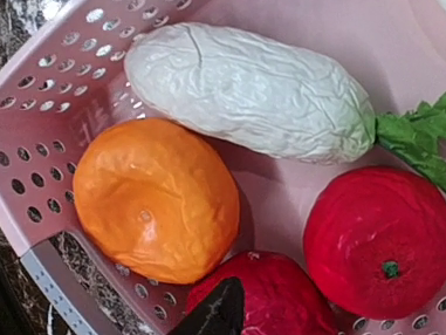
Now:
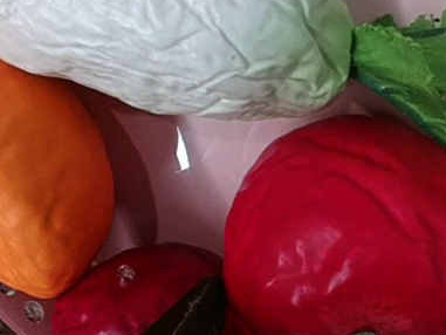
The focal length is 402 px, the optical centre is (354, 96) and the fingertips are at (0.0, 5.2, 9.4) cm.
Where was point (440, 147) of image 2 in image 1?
[421, 177]
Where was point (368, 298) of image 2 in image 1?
[393, 237]
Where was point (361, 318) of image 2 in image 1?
[389, 251]
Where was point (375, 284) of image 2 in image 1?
[396, 230]
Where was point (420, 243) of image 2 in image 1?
[419, 212]
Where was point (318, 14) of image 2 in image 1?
[362, 108]
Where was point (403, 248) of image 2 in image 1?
[410, 214]
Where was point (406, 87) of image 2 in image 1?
[403, 144]
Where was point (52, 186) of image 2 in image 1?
[219, 195]
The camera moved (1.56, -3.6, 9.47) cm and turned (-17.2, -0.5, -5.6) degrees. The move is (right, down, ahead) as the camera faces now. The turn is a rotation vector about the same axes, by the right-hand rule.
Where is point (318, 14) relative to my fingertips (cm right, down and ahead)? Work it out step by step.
Same point in image 1: (362, 108)
Lens distortion: small
Without the rotation = (362, 108) rotated by (17.2, 0.5, 5.6) degrees = (371, -14)
Shift in x = 371 - 318 = 53 px
Pixels from centre = 371 - 354 = 17 px
Depth = (focal length * move right - pixels from centre * move ahead) / shift = (402 * 1.56 - 17 * 9.47) / 53 = (627.12 - 160.99) / 53 = 466.13 / 53 = 8.8 cm
Right of the camera = (x - centre x) * depth / focal length = (318 - 354) * 8.8 / 402 = -0.8 cm
Down from the camera = (y - centre y) * depth / focal length = (14 - 96) * 8.8 / 402 = -1.8 cm
From the fingertips = (right, down, depth) - fingertips = (-0.8, -1.8, 8.8) - (0.0, 5.2, 9.4) = (-0.8, -7.0, -0.6) cm
If I closed now, would that point be between the fingertips? no
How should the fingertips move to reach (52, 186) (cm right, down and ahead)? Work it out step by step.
Same point in image 1: (219, 195)
Lens distortion: too large to triangulate
Depth by eye: about 7.9 cm
Right of the camera: about -7.6 cm
Down from the camera: about 2.3 cm
From the fingertips = (right, down, depth) - fingertips = (-7.6, 2.3, 7.9) - (0.0, 5.2, 9.4) = (-7.6, -2.9, -1.5) cm
If I closed now, would that point be between the fingertips? no
